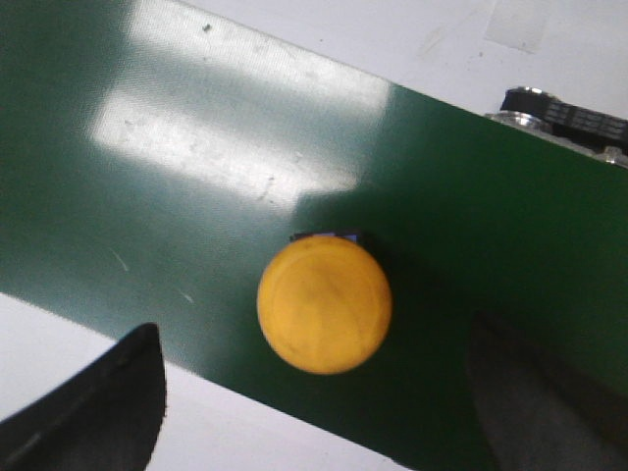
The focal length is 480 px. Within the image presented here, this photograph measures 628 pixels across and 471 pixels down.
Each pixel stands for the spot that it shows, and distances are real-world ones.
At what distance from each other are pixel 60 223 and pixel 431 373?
0.572 feet

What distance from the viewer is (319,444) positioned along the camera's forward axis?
28.3 cm

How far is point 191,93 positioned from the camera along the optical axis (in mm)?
211

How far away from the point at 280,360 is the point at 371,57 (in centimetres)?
17.2

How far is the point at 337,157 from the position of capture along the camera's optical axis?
20.7 centimetres

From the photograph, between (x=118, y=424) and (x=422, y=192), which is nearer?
(x=118, y=424)

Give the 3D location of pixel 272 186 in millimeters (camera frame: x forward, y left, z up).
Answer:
(210, 17, 16)

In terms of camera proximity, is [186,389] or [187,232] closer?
[187,232]

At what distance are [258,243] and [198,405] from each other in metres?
0.133

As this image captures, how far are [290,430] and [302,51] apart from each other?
209 mm

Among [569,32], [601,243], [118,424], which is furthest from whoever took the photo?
[569,32]

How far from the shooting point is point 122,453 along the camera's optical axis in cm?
9.1

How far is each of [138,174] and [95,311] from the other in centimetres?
6.4

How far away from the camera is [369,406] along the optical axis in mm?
209

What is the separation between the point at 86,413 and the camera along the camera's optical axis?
7.8 centimetres

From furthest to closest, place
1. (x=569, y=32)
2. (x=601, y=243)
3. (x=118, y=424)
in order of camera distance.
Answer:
(x=569, y=32) → (x=601, y=243) → (x=118, y=424)

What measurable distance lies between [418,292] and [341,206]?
4.9cm

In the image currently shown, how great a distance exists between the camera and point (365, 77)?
0.675 feet

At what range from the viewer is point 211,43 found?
21.0cm

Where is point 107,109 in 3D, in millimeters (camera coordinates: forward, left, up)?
(214, 89, 50)

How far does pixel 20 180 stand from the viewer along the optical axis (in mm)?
216

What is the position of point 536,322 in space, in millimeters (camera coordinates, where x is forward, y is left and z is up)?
(203, -94, -41)

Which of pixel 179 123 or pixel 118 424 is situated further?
pixel 179 123
